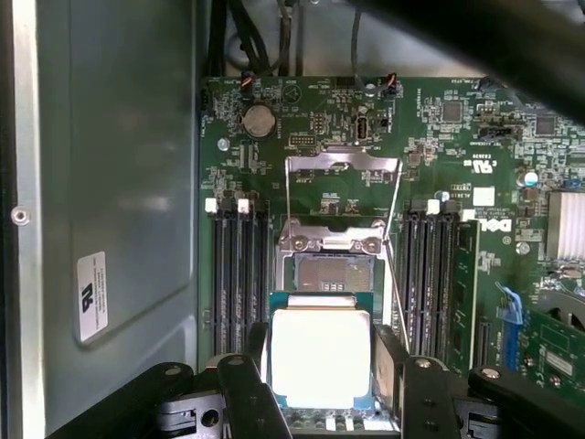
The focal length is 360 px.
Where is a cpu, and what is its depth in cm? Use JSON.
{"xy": [320, 355], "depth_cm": 15.1}
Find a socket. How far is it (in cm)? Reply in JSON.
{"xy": [329, 274], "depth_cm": 23.5}
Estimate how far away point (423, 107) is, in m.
0.230
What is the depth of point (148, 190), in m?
0.173
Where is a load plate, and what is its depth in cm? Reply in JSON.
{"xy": [344, 162], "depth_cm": 21.9}
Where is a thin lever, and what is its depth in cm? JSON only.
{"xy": [398, 298], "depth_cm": 23.6}
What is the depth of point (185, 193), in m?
0.225
